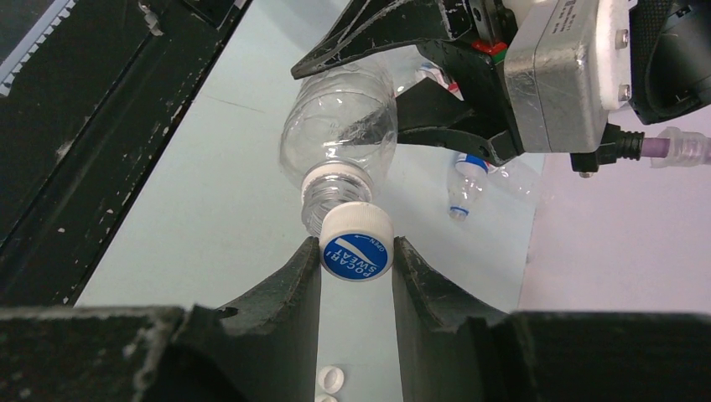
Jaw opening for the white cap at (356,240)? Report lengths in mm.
Close to 28 mm.
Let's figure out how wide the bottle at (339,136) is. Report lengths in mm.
Approximately 53 mm.
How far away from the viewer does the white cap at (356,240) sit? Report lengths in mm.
Maybe 132 mm.
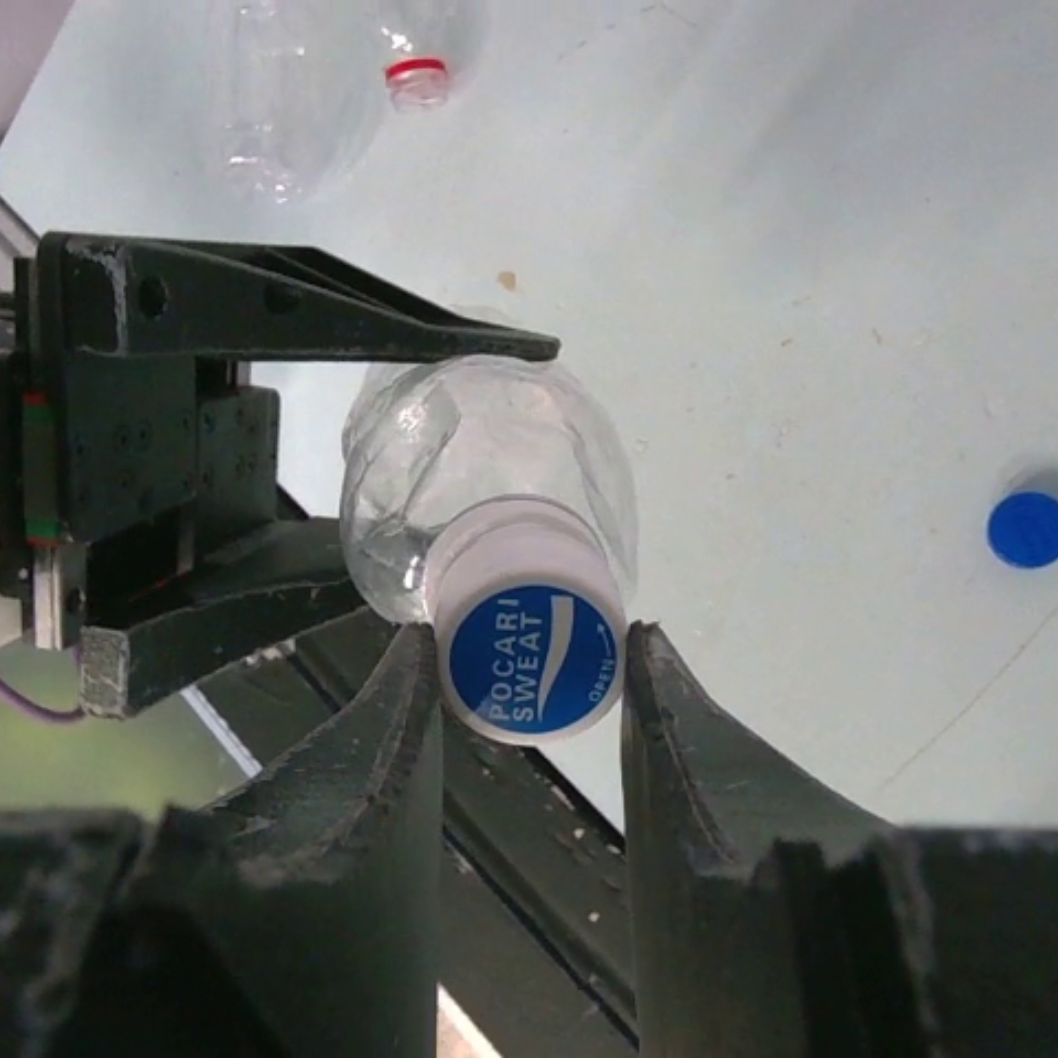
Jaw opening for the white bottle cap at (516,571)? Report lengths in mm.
Close to 27 mm.
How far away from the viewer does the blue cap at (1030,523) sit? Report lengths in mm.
Maybe 363 mm.
